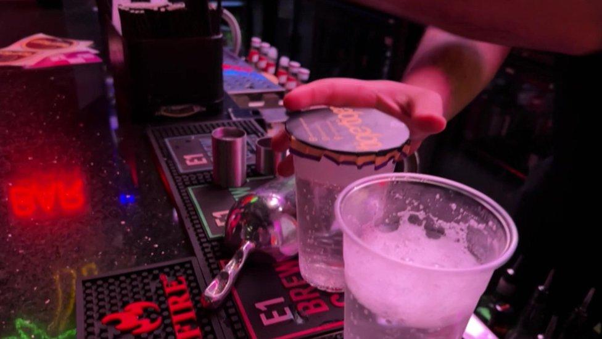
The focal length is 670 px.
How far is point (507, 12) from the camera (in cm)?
47.0
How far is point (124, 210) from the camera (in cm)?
54.6
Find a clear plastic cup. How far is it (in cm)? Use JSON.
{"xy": [417, 254], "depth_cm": 36.8}
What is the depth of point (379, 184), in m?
0.373
